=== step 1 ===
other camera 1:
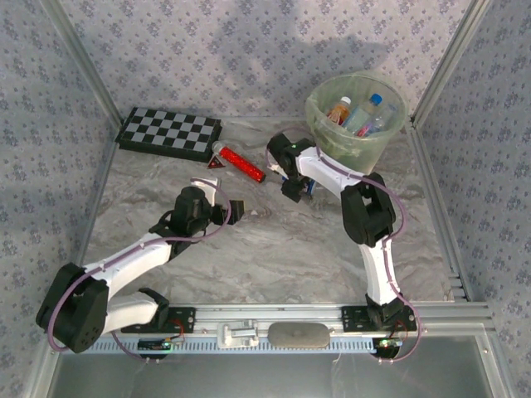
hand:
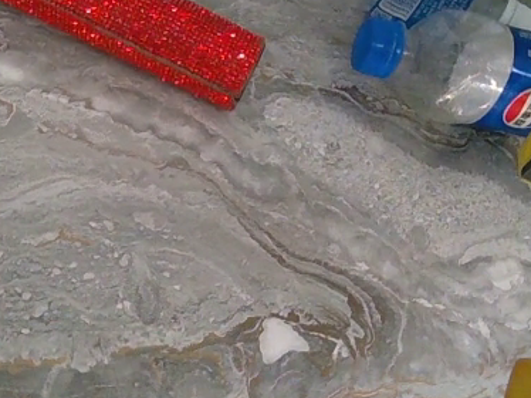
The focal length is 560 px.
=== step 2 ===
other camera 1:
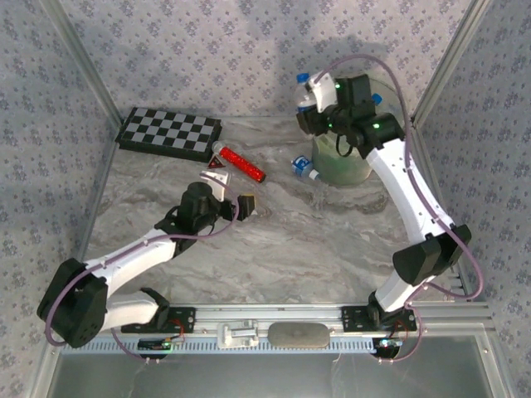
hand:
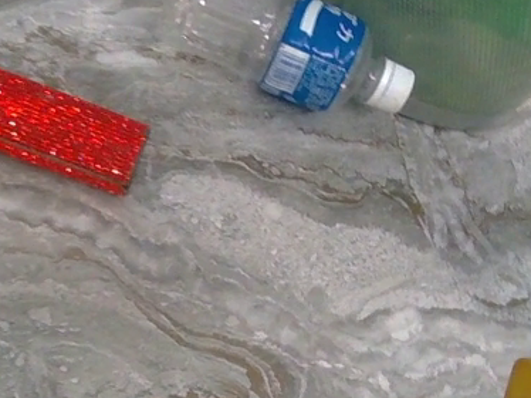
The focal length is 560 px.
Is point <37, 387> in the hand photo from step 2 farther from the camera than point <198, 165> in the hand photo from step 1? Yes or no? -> No
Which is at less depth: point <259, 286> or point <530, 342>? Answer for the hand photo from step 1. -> point <259, 286>
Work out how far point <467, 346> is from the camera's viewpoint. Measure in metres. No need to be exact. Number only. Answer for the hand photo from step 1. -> 0.26
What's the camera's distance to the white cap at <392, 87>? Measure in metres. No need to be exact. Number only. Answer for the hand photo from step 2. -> 0.35
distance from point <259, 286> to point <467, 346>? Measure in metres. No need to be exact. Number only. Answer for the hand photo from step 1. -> 0.10
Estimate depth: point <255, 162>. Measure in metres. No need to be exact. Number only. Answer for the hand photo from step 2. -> 0.33
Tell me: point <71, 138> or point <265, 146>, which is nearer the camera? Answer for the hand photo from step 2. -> point <71, 138>
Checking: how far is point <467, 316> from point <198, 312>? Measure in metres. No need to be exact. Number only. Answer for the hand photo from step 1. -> 0.13
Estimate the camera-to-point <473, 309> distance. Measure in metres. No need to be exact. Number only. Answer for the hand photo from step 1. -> 0.28
